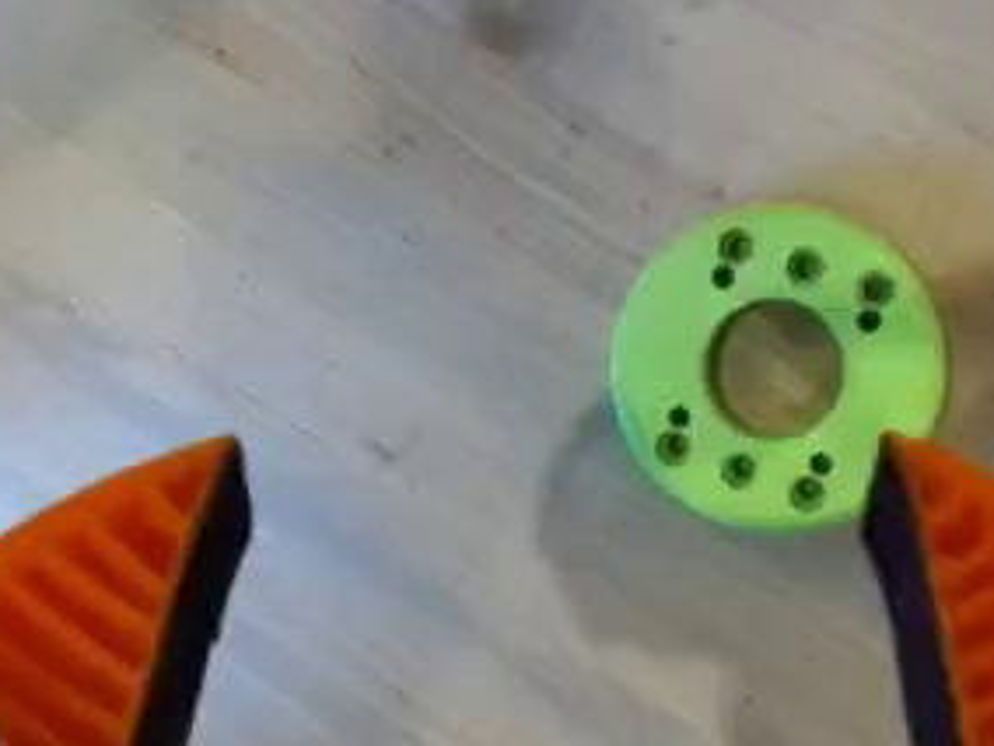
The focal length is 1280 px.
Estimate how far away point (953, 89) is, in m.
0.345
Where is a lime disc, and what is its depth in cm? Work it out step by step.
Pixel: (775, 278)
Endpoints: (662, 488), (883, 244)
Span in the image = √((883 − 662)² + (488 − 244)²) = 329 px
Physical span ≈ 8.7 cm
Distance = focal length × physical span ÷ span in the image = 1280 × 8.7 ÷ 329 = 33.8 cm
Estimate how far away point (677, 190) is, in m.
0.365
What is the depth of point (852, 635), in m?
0.365
